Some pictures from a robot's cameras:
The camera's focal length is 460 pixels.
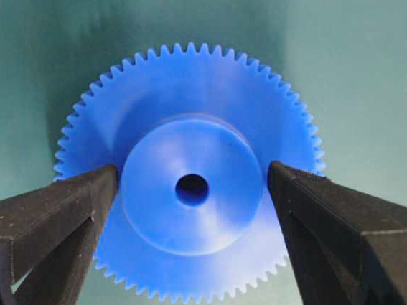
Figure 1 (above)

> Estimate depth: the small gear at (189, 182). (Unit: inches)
6.5 inches.
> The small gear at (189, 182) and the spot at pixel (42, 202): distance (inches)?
2.5 inches.
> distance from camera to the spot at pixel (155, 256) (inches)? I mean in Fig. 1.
6.5 inches.
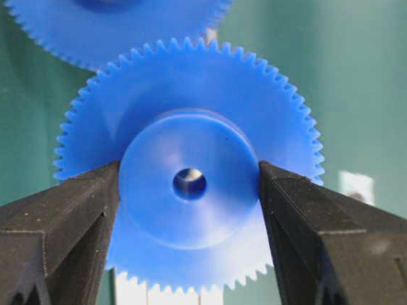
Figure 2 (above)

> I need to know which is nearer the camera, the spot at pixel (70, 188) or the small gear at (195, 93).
The spot at pixel (70, 188).
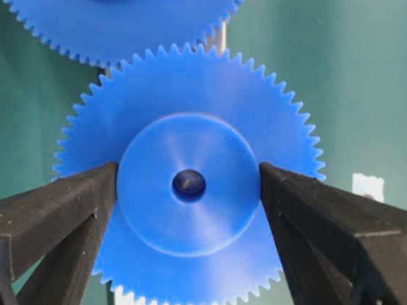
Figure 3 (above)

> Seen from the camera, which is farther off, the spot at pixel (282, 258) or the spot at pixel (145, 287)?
The spot at pixel (145, 287).
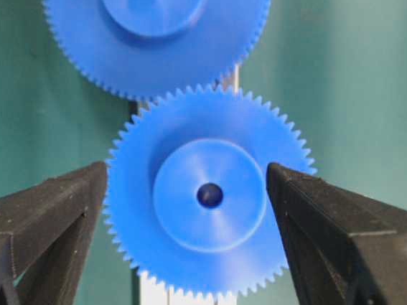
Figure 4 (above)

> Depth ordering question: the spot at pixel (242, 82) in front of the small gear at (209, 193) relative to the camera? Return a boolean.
False
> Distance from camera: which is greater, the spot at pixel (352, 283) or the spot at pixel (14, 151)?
The spot at pixel (14, 151).
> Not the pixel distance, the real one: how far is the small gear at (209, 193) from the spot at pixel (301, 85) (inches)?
4.5 inches.
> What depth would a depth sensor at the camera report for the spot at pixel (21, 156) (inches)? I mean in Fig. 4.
11.7 inches.
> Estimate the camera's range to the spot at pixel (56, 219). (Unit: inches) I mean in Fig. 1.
4.3 inches.
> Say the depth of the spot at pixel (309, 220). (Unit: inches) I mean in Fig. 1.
4.9 inches.
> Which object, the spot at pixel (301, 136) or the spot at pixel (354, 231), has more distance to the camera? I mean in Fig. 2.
The spot at pixel (301, 136).
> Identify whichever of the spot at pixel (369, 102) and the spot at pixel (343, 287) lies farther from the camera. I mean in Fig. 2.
The spot at pixel (369, 102).
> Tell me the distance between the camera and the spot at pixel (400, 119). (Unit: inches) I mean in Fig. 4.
11.1 inches.
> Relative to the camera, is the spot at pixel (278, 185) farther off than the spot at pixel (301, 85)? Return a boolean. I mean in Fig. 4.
False
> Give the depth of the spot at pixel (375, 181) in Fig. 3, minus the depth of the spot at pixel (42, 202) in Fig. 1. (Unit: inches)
5.0 inches.
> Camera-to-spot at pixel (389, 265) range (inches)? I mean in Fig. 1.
3.4 inches.
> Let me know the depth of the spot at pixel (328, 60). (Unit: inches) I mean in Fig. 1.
6.9 inches.
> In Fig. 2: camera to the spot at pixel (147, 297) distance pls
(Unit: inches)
10.0 inches.
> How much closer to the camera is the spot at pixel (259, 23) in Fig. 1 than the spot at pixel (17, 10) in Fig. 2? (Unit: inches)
1.3 inches.
